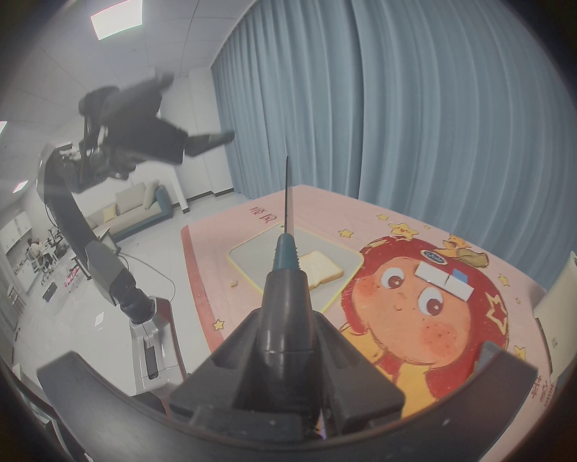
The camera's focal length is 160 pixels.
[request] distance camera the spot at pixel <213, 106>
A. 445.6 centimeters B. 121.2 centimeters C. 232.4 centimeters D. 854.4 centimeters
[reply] C.
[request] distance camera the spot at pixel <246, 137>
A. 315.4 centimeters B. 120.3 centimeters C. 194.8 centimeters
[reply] C.
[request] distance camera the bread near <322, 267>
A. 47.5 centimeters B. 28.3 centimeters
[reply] B.
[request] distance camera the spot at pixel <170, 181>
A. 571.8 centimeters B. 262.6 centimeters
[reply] B.
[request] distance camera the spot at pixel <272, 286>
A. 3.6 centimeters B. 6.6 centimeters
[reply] B.
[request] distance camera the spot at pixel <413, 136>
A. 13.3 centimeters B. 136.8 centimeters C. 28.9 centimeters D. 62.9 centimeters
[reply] D.
